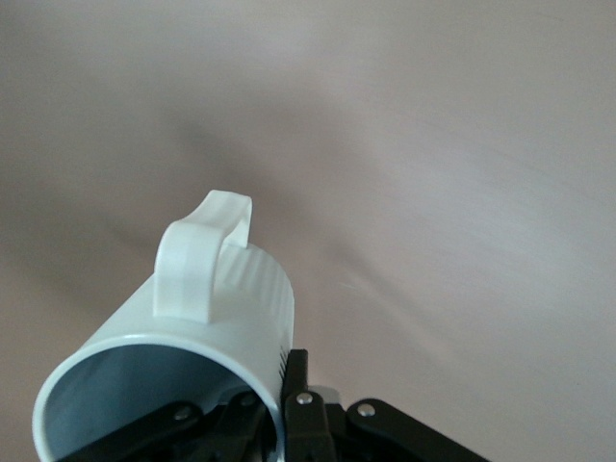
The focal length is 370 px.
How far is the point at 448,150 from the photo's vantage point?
265 mm

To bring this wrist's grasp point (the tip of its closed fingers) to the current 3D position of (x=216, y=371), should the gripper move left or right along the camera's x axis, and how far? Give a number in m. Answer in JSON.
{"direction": "left", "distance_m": 0.038}

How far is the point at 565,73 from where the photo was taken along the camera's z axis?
245 mm

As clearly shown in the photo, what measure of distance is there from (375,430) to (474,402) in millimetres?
249

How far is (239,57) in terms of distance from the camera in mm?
270

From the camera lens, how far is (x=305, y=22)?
10.20 inches

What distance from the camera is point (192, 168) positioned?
292 mm

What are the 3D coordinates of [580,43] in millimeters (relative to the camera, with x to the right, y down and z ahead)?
(176, -123, 240)

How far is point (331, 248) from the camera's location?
29.1 cm

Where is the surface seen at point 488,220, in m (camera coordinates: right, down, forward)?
(0.130, -0.009, 0.271)

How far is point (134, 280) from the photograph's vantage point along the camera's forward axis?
0.318 metres

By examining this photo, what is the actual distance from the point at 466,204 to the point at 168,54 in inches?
9.70

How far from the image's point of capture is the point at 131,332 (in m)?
0.108

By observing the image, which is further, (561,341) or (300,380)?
(561,341)

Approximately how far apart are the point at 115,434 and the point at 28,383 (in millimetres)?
348

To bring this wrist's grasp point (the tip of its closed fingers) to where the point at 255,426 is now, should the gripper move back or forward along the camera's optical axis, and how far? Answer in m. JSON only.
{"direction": "back", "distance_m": 0.061}

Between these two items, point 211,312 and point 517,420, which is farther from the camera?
point 517,420

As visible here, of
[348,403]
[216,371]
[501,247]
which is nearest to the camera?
[216,371]

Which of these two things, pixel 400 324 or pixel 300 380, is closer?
pixel 300 380

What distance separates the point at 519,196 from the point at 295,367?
213mm

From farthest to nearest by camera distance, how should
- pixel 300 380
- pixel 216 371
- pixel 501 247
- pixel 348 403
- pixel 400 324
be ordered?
1. pixel 348 403
2. pixel 400 324
3. pixel 501 247
4. pixel 216 371
5. pixel 300 380

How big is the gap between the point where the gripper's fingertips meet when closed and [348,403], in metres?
0.181

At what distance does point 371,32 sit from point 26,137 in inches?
11.24

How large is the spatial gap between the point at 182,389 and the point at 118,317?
0.074 meters

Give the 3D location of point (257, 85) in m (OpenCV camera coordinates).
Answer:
(-0.039, -0.108, 0.272)

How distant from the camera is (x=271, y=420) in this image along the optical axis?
123 millimetres

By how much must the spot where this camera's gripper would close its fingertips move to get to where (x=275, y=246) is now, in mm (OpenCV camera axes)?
(-17, -48, 132)
